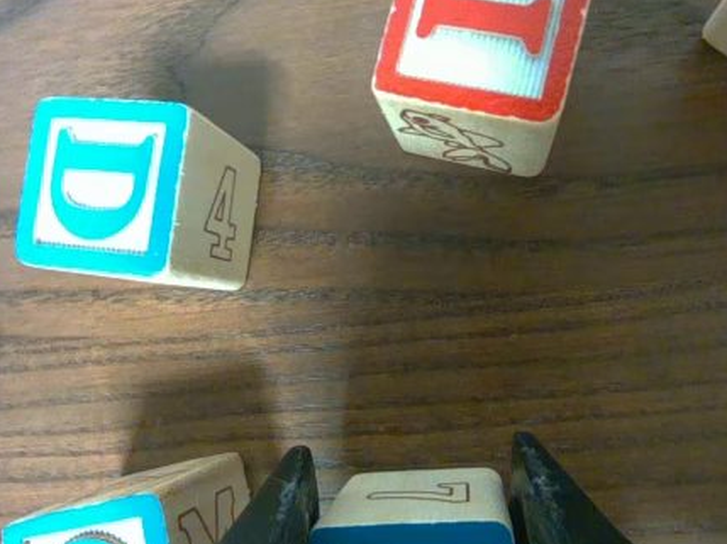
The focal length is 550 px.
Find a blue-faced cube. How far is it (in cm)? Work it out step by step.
Position in the image: (141, 182)
Endpoints: (129, 278), (151, 102)
Size in the image = √((151 - 129)² + (278 - 102)²) = 177 px
Physical size ≈ 3.0 cm
Depth = focal length · physical size / size in the image = 550 · 3.0 / 177 = 9.3 cm
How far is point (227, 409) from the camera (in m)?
0.117
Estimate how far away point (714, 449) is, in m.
0.101
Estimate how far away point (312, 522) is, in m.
0.087
